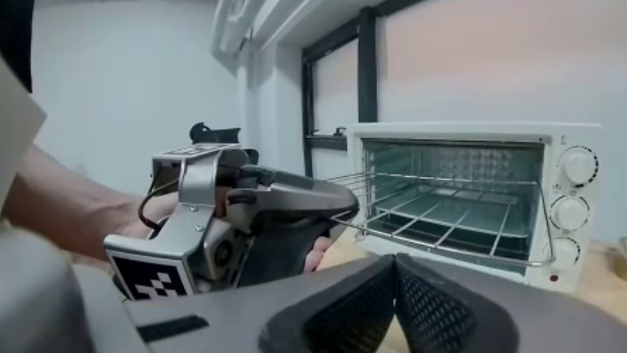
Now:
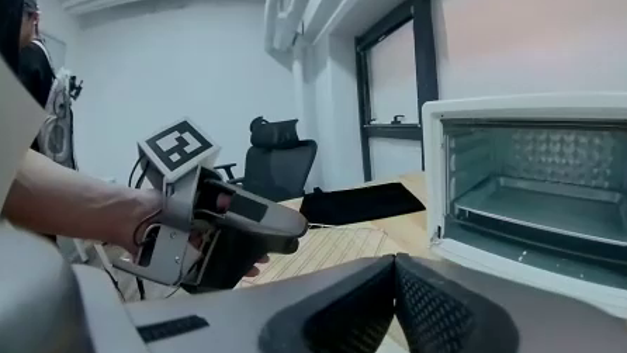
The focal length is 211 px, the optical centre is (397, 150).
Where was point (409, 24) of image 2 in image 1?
[355, 42]
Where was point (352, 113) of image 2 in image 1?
[295, 123]
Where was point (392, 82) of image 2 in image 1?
[336, 95]
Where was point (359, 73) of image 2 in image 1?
[304, 84]
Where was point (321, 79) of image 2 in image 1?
[265, 87]
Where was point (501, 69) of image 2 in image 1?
[433, 90]
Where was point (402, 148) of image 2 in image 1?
[342, 159]
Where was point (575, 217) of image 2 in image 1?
[475, 216]
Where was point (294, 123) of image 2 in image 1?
[236, 131]
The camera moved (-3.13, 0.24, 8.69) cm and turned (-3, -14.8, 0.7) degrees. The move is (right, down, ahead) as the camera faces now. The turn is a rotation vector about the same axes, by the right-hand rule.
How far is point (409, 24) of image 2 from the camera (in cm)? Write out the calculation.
Same point in image 1: (355, 42)
Lens distortion: too large to triangulate
Depth ~ 127.6 cm
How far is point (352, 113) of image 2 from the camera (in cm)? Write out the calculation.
Same point in image 1: (295, 123)
Lens distortion: too large to triangulate
Depth ~ 190.9 cm
